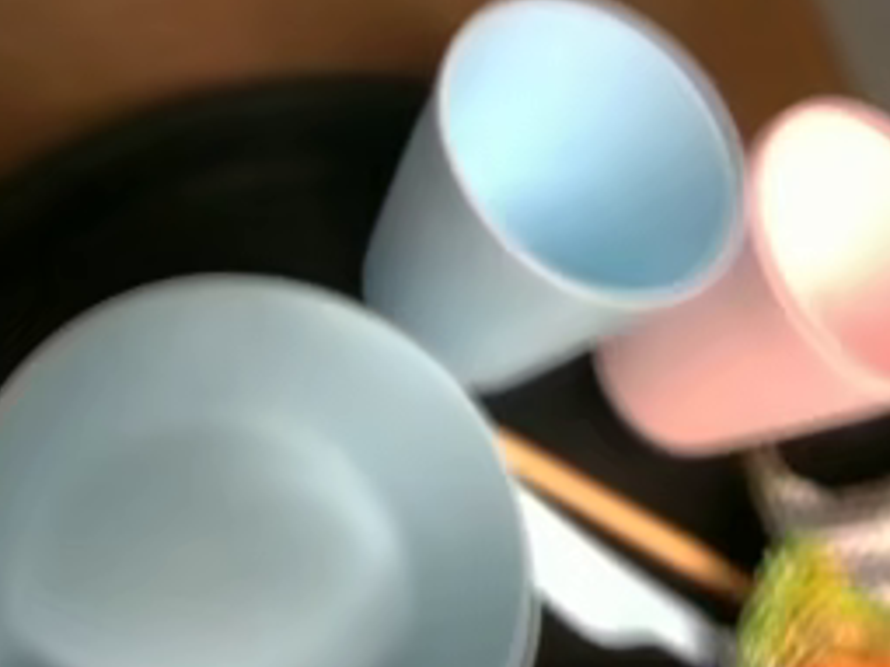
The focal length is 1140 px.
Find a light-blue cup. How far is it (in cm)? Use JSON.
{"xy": [563, 207], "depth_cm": 29.9}
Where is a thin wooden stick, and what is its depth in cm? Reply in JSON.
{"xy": [654, 539], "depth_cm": 31.8}
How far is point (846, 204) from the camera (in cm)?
29.3
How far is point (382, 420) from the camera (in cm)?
26.6
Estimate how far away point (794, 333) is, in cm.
25.7
